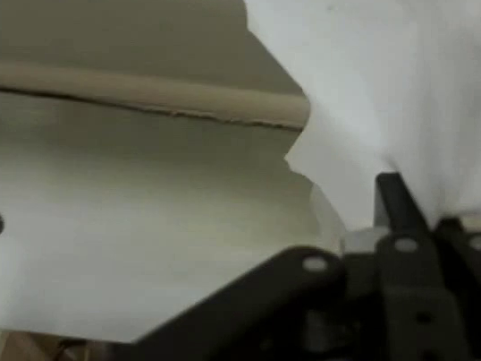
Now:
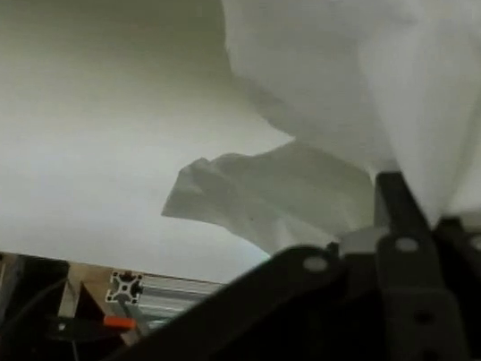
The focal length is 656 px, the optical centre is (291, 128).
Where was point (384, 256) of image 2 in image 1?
on the gripper
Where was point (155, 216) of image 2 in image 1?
hidden
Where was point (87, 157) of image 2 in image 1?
[161, 261]
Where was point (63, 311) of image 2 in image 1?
out of view
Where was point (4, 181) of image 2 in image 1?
[96, 282]
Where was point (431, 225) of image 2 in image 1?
on the gripper
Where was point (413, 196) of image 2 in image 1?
on the gripper
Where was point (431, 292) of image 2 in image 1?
on the gripper
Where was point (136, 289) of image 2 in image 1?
out of view
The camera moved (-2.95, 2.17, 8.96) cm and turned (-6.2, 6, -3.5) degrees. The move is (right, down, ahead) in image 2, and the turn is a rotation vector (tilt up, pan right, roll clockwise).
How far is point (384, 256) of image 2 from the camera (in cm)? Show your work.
In image 1: it moves with the camera, so can't triangulate
Depth ≈ 12.5 cm
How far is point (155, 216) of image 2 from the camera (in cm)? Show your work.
In image 1: hidden, so can't triangulate
Depth ≈ 47.9 cm
